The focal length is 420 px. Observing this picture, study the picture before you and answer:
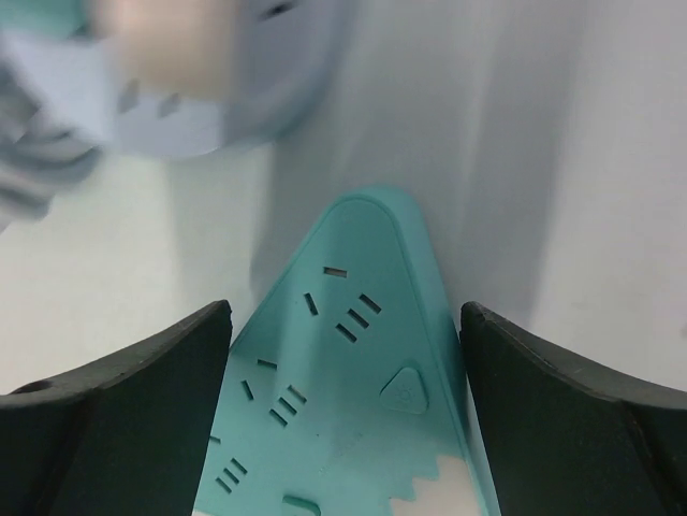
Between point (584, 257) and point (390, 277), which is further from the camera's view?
point (584, 257)

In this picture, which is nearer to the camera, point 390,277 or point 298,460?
point 390,277

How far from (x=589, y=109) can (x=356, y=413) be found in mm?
119

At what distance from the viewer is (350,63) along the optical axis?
0.137 metres

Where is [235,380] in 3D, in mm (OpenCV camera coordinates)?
(-39, 41, 145)

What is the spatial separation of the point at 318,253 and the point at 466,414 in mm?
65

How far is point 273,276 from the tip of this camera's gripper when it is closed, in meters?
0.034

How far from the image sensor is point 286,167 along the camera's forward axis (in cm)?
15.1

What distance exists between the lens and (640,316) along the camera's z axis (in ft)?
0.477

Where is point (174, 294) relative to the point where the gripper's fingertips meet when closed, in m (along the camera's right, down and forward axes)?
(-0.072, -0.003, 0.027)

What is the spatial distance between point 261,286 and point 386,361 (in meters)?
0.067

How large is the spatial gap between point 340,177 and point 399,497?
0.107 metres

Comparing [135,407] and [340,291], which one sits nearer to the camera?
[135,407]

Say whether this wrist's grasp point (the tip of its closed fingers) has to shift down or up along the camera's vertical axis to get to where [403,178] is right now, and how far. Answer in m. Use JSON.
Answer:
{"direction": "up", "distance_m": 0.045}

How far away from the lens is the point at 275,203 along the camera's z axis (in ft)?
0.512

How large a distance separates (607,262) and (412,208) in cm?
7.0

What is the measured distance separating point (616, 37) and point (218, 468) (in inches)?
7.60

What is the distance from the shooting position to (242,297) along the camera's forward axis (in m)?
0.171

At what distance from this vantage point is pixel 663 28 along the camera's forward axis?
0.120 meters

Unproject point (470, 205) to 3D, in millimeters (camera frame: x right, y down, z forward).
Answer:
(42, -19, 144)

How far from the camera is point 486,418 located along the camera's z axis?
0.118m

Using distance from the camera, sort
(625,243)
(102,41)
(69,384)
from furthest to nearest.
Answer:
(625,243)
(102,41)
(69,384)

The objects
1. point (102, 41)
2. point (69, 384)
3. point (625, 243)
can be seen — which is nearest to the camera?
point (69, 384)

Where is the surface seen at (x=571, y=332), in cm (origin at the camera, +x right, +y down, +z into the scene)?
(8.1, 2.6, 15.2)

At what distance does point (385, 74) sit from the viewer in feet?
0.446

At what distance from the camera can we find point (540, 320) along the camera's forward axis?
152mm

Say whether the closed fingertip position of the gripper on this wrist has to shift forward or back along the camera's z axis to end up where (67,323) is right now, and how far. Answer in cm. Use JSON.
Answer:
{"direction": "forward", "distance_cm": 4.2}
